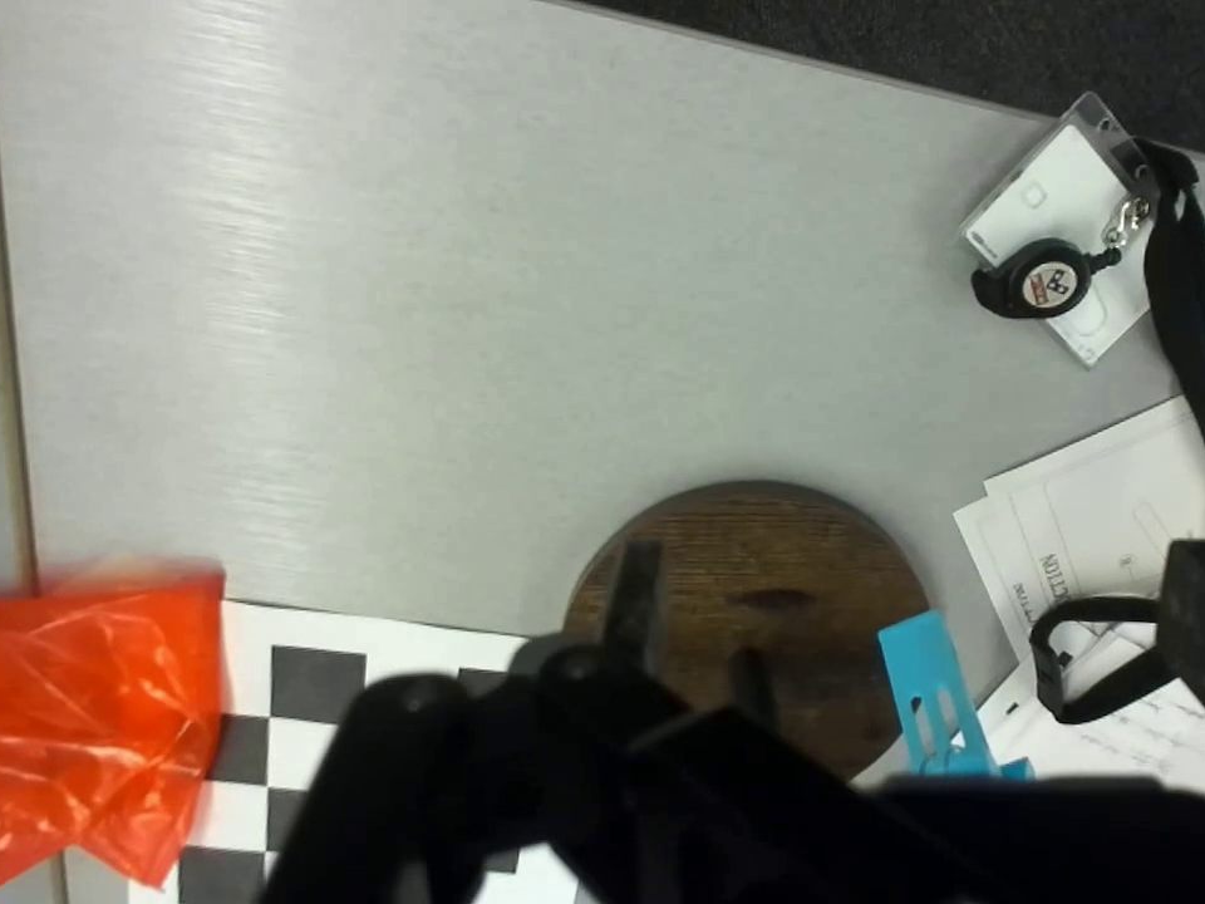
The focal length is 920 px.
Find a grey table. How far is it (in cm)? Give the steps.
Location: (426, 314)
Endpoints: (10, 254), (1167, 396)
Apparent span = sqrt((1167 - 10)^2 + (396 - 254)^2) = 1166 px
Actual span: about 46.0 cm
Distance = focal length * actual span / apparent span = 920 * 46.0 / 1166 = 36.3 cm
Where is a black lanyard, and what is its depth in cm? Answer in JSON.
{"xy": [1185, 289], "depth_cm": 34.7}
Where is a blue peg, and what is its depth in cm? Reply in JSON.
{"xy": [929, 666], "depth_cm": 29.0}
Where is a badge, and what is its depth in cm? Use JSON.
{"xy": [1041, 190], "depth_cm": 33.8}
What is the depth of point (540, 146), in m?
0.337
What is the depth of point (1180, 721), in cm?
46.1
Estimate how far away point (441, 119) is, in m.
0.333
